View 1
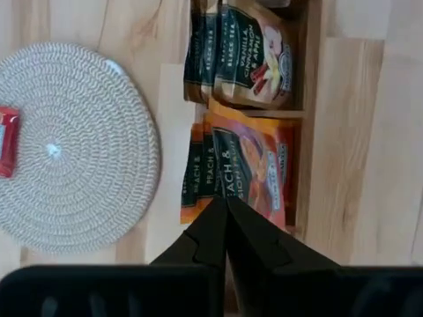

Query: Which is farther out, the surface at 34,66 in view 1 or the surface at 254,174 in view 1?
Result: The surface at 34,66 in view 1, by depth.
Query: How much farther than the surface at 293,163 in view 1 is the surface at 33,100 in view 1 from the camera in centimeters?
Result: That's about 5.4 cm.
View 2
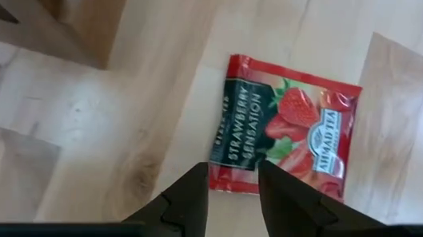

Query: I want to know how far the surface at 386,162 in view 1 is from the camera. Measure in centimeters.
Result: It's about 22.6 cm away.
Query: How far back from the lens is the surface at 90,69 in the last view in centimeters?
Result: Somewhere near 11.7 cm.
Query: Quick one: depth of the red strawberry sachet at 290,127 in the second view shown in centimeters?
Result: The camera is 13.0 cm from the red strawberry sachet at 290,127 in the second view shown.
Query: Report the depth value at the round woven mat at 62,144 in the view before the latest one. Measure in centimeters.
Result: The depth is 25.4 cm.
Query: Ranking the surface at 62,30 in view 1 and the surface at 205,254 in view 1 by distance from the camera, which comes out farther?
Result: The surface at 62,30 in view 1 lies farther out.
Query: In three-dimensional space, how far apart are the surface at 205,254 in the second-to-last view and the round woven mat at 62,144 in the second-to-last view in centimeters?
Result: It's about 23.6 cm.
